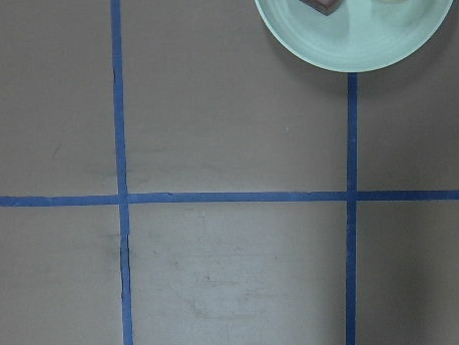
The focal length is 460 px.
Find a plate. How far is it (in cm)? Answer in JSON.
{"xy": [370, 33], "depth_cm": 46.2}
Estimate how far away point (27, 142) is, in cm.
49.1
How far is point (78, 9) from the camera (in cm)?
47.6
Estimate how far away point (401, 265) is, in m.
0.487
